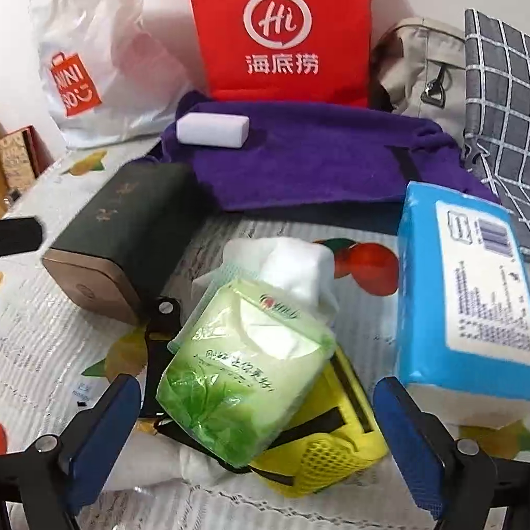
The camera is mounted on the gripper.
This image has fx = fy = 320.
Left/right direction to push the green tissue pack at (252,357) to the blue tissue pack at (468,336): right.
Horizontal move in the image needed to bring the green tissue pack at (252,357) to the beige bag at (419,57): right.
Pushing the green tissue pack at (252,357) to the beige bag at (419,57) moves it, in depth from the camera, farther
